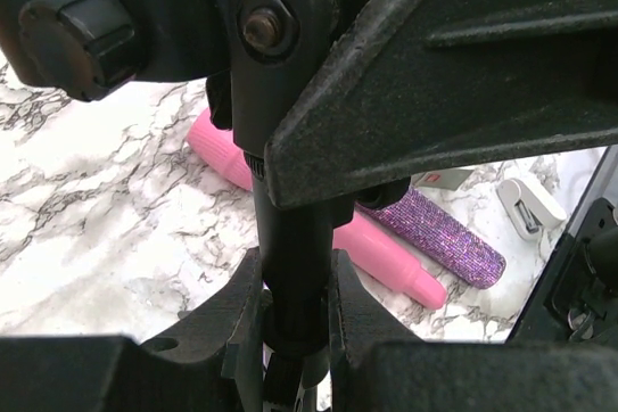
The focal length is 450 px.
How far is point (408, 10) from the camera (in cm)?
6.7
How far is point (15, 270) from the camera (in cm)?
26.1
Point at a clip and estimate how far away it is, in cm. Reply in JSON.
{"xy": [532, 208], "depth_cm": 44.0}
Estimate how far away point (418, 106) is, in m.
0.076
